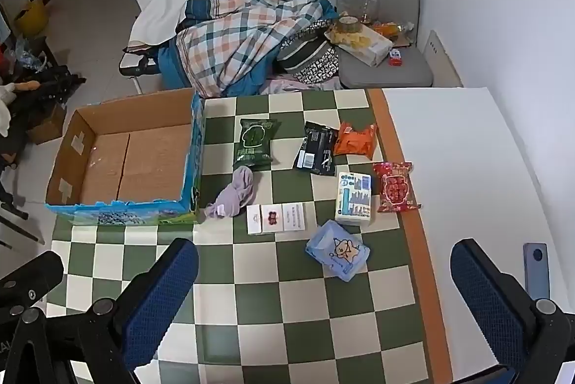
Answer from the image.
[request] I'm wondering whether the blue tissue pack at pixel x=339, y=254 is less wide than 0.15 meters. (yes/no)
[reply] yes
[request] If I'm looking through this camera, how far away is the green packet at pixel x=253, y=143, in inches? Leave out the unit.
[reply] 24.0
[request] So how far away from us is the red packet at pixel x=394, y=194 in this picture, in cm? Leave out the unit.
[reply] 59.2
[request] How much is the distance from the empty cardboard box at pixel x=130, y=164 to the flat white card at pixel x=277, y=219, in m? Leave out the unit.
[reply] 0.368
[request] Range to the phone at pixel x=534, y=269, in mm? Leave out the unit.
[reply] 523
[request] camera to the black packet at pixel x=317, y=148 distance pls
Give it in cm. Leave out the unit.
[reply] 63.8
